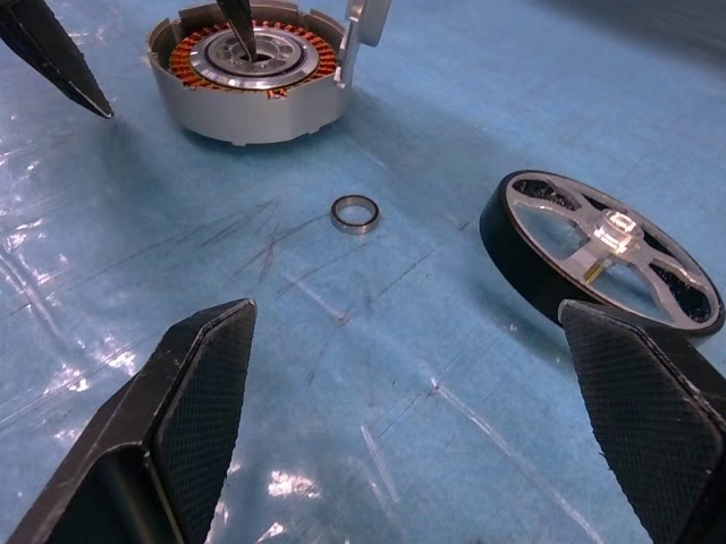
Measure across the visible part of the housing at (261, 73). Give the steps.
True size ≈ 8.7 cm
Opposite edges: (153, 73), (353, 73)
Size in the image = 353 - 153 = 200 px
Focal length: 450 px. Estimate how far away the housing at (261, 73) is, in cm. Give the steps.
Distance from the camera = focal length · true size / size in the image = 450 · 8.7 / 200 = 19.6 cm
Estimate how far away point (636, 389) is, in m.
0.07
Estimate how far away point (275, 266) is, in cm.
17.1
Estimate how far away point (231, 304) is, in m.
0.10
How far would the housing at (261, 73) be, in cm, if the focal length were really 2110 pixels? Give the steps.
Distance from the camera = focal length · true size / size in the image = 2110 · 8.7 / 200 = 91.8 cm
